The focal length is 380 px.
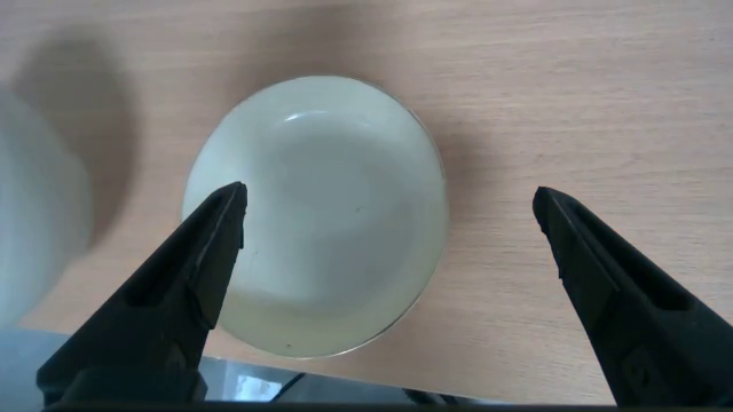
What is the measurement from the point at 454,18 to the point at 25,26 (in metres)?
0.33

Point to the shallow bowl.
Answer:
[315, 212]

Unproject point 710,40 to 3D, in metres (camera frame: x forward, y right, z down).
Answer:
(0.176, 0.161, -0.077)

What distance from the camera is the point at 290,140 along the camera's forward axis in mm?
204

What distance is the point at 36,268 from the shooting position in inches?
9.05

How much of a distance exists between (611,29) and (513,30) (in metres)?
0.05

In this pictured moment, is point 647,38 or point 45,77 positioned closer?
point 647,38

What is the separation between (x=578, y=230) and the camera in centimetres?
9.9

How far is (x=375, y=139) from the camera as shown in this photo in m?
0.19

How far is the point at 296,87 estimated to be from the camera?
0.20m

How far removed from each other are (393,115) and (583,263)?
11.9 cm

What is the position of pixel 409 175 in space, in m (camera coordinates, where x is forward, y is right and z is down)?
(0.187, 0.021, -0.014)

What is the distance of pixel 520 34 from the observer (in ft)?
0.66

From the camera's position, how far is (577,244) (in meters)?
0.10

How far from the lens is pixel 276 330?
184 millimetres

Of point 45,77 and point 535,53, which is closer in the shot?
point 535,53
